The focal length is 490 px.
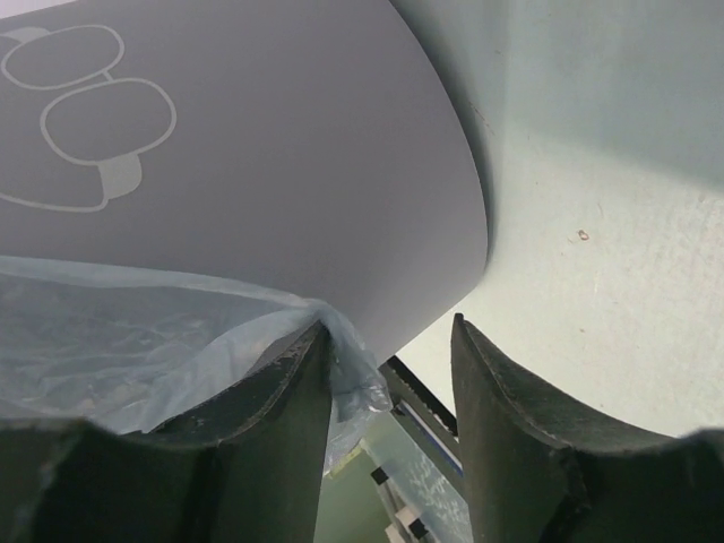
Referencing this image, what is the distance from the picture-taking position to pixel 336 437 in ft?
0.49

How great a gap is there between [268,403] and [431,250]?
4.43 inches

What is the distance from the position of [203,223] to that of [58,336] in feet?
0.14

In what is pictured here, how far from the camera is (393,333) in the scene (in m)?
0.19

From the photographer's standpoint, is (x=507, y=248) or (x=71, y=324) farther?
(x=507, y=248)

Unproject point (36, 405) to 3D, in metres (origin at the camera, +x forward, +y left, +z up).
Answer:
(0.121, 0.077, -0.032)

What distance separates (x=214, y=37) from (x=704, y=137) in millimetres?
139

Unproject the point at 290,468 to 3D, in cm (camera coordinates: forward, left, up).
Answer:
(8.7, 1.2, -3.5)

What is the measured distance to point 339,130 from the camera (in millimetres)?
155

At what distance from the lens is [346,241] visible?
0.16m

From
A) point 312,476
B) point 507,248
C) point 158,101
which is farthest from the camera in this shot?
point 507,248

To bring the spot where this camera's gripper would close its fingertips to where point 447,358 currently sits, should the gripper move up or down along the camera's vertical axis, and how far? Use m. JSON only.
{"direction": "down", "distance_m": 0.044}

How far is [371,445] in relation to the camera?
89.2 centimetres

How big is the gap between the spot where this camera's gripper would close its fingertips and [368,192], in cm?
4.5

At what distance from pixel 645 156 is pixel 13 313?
16.5 centimetres

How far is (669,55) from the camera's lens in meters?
0.11

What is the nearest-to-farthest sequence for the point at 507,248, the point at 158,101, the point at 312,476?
the point at 312,476 → the point at 158,101 → the point at 507,248

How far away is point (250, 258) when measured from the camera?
14.4 cm

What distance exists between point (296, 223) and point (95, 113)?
6.0 cm

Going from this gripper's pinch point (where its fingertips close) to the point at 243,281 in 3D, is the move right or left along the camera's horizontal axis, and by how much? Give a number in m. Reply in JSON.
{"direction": "left", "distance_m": 0.043}

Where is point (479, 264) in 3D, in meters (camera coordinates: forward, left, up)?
(0.216, -0.053, 0.003)

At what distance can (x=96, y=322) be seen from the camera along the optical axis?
12.4 cm

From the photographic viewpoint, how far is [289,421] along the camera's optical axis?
8.6cm

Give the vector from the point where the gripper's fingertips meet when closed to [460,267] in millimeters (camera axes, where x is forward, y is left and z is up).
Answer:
(57, -33, 19)

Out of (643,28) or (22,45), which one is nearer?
(643,28)

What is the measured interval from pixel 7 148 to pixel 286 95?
7.3cm

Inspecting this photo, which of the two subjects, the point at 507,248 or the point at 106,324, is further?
the point at 507,248
